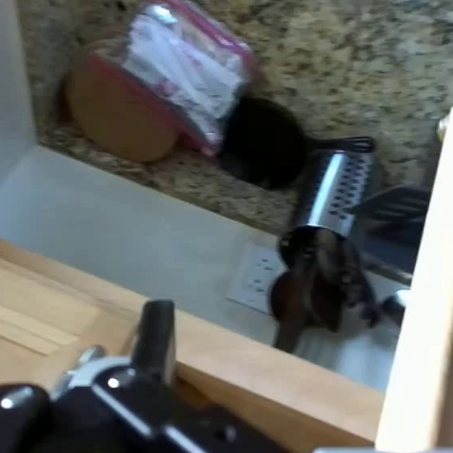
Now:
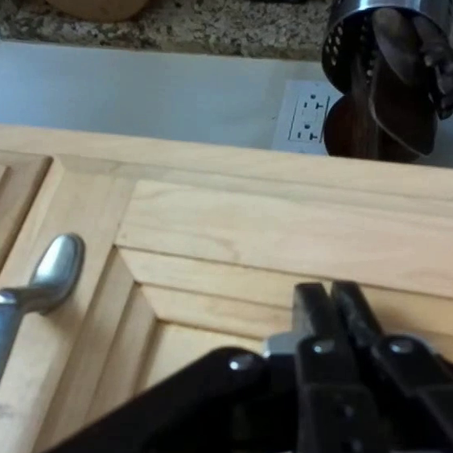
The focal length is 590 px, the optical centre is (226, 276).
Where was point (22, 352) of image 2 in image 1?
hidden
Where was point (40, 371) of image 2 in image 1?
hidden
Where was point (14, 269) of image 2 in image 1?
hidden
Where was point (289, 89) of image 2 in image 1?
[249, 250]
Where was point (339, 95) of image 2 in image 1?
[284, 268]
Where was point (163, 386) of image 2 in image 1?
on the gripper
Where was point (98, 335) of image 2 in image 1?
hidden
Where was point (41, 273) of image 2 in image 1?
hidden
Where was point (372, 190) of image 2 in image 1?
[308, 378]
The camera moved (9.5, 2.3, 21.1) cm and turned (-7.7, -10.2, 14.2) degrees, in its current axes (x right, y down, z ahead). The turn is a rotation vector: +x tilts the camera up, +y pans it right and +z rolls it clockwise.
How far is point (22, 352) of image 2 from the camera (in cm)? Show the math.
Same point in image 1: hidden, so can't triangulate
Depth ≈ 17.5 cm
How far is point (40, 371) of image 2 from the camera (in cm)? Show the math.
Same point in image 1: hidden, so can't triangulate
Depth ≈ 17.3 cm
